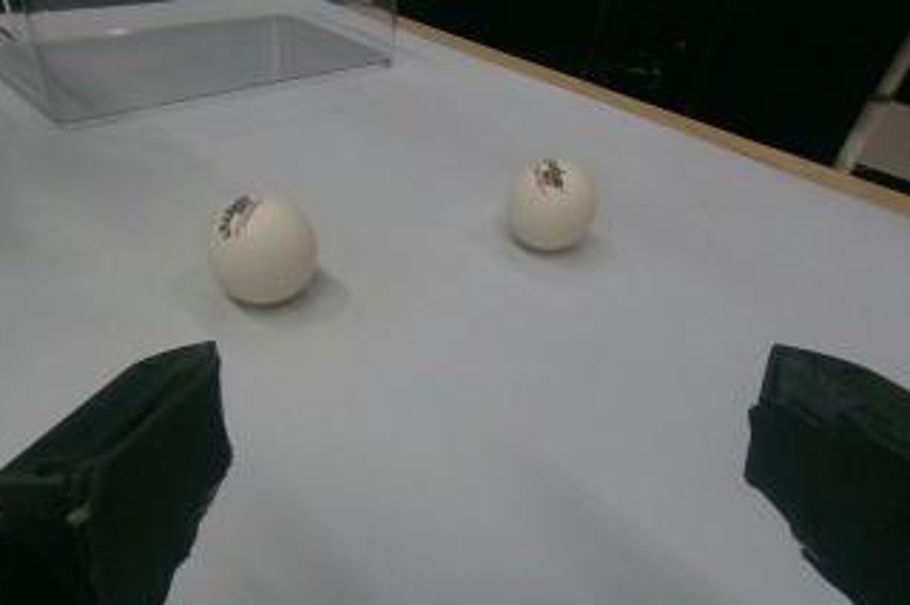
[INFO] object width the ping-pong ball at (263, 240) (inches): 1.4
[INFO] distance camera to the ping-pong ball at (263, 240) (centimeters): 21.2
